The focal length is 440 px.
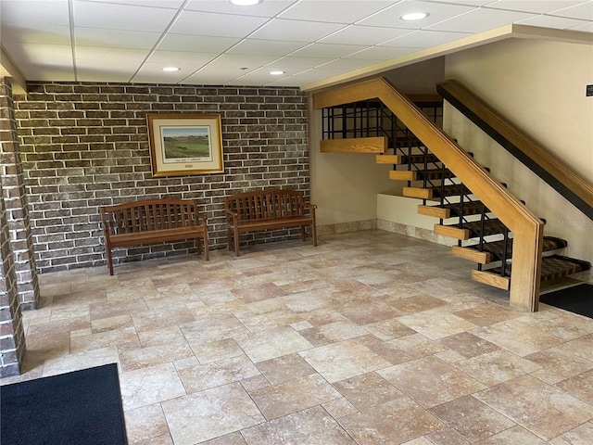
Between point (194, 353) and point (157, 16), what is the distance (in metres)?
2.35

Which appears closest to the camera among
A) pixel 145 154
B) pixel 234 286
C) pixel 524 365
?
pixel 524 365

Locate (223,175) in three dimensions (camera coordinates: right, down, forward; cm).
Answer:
(-105, -68, 642)

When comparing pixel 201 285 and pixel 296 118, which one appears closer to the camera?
pixel 201 285

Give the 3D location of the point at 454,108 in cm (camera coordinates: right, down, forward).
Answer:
(213, -153, 596)

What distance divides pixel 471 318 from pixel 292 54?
2.89 metres

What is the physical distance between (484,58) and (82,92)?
4.98 meters

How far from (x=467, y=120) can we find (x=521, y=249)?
2547mm

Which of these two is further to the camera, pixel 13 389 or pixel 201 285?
pixel 201 285

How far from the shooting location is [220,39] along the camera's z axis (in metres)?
3.56

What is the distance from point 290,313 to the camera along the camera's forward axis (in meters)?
3.95

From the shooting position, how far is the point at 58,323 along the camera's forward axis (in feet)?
12.8

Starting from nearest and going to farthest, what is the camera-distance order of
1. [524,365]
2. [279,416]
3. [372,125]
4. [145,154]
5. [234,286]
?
[279,416] → [524,365] → [234,286] → [145,154] → [372,125]

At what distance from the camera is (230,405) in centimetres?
258

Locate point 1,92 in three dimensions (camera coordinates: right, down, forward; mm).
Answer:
(-2525, -1114, 3787)

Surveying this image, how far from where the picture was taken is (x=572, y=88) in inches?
177

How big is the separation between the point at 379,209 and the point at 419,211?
2.83 meters

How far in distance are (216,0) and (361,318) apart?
2648mm

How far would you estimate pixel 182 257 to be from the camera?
6156 millimetres

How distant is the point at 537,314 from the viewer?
374 centimetres

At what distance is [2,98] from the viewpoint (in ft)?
12.4

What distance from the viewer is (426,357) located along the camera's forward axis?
3.08 m

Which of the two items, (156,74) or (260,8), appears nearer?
(260,8)
